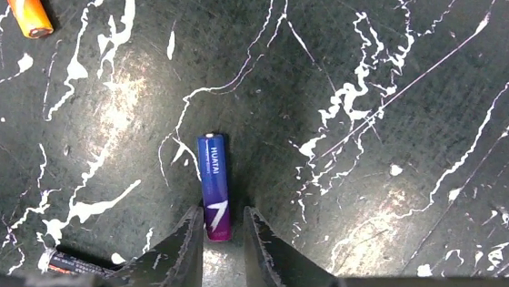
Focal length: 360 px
1. How far from the camera would you say the battery at pixel (210, 144) is? A rough figure will do.
137 millimetres.
2. I'd like the real length of the battery at pixel (210, 144), please. A rough figure will do.
44 millimetres.
